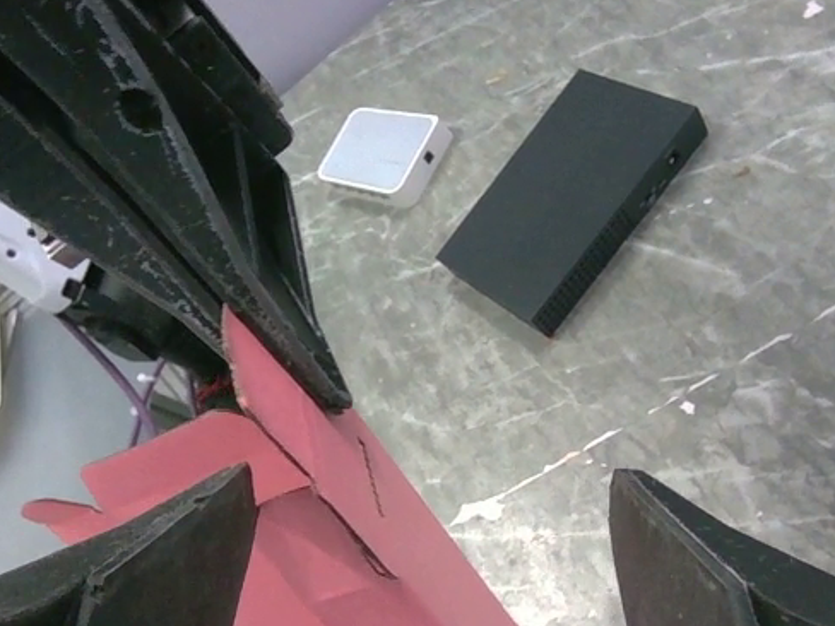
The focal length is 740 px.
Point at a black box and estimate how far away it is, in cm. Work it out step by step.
Pixel: (611, 142)
Opposite edges: (493, 298), (649, 93)
Size in pixels = sqrt((649 - 493)^2 + (298 - 93)^2) = 258 px
True size: about 15.8 cm
Depth = focal length * true size / size in pixels = 740 * 15.8 / 258 = 45.3 cm
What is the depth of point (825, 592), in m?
0.08
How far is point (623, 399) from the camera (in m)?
0.42
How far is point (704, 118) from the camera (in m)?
0.46
